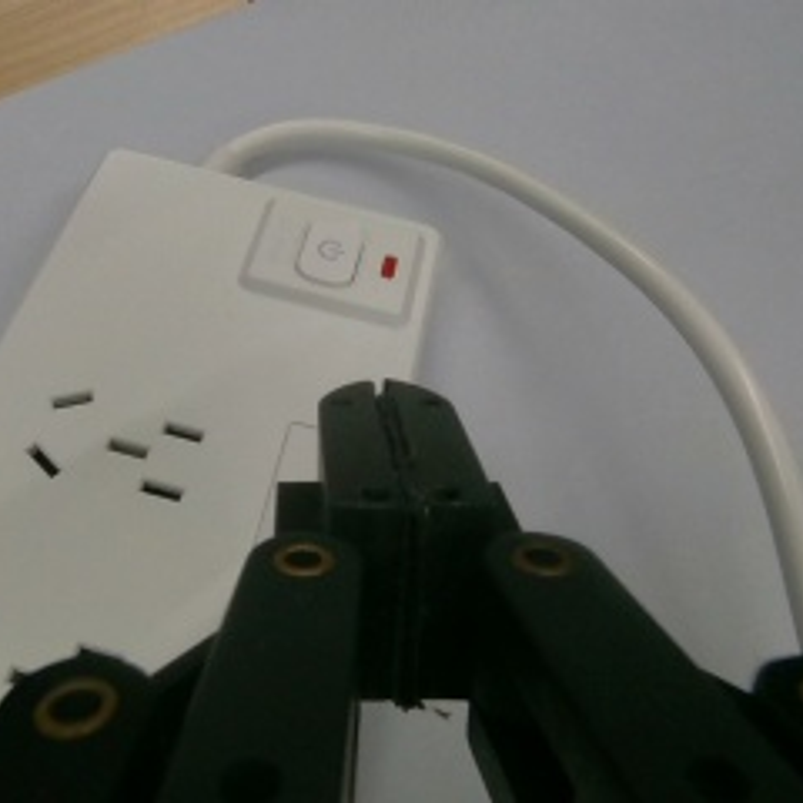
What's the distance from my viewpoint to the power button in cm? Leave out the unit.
16.5

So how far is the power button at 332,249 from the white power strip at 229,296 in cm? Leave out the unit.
2.6

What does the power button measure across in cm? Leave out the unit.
1.4

